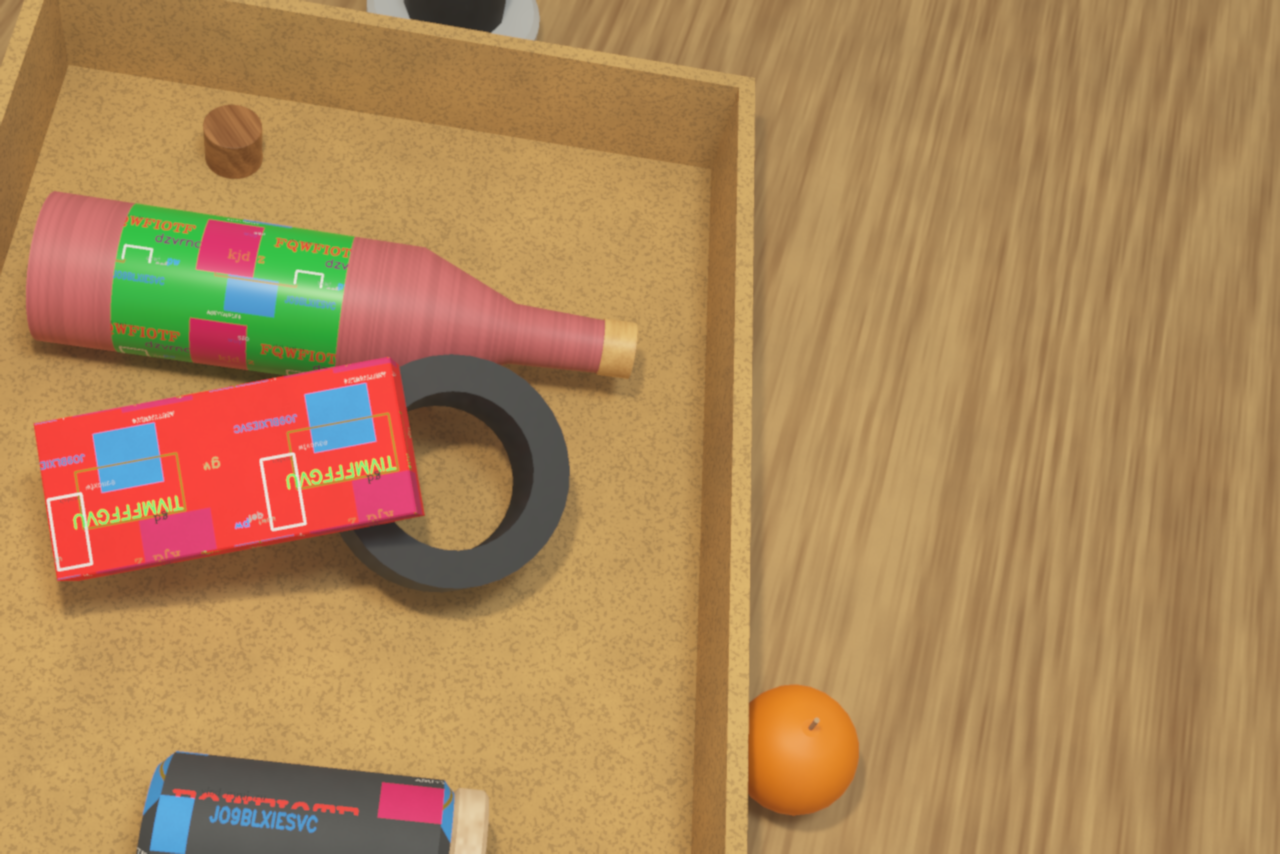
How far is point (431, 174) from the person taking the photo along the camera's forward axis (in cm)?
93.6

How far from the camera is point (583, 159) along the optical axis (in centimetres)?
96.4

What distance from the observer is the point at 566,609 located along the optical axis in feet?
2.648

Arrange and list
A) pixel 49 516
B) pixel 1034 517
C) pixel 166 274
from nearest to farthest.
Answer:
pixel 49 516, pixel 166 274, pixel 1034 517

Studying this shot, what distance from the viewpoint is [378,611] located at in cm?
78.8

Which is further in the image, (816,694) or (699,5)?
(699,5)

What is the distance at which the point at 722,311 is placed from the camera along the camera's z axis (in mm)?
871

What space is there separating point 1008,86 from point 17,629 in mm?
704

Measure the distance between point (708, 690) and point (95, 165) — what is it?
1.481 ft

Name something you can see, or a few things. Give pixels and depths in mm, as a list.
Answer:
- cylinder [233, 141]: 887 mm
- bottle [280, 296]: 789 mm

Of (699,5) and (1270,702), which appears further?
(699,5)

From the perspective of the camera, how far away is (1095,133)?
106.2 cm

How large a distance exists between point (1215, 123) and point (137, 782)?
31.75 inches

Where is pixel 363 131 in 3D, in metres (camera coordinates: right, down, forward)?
(-0.163, -0.174, 0.943)

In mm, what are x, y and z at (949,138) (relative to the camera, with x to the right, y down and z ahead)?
(200, -186, 1035)

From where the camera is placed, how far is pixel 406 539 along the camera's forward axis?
2.459ft

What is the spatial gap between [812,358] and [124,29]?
0.431 m

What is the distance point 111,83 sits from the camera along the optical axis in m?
0.927
